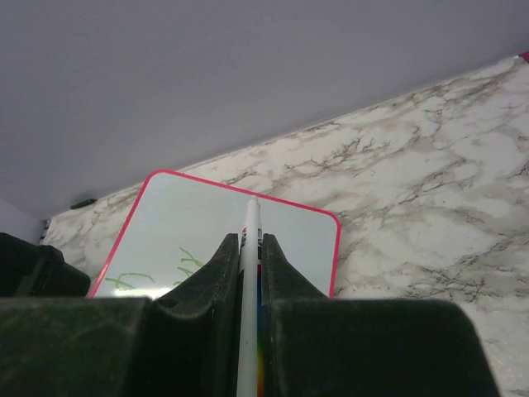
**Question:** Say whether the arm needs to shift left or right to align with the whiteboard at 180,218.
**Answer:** left

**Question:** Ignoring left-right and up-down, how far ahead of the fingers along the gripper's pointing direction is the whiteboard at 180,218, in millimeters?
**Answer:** around 196 mm

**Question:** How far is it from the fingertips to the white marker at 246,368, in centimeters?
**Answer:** around 6.7 cm

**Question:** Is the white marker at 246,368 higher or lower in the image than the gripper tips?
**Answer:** lower

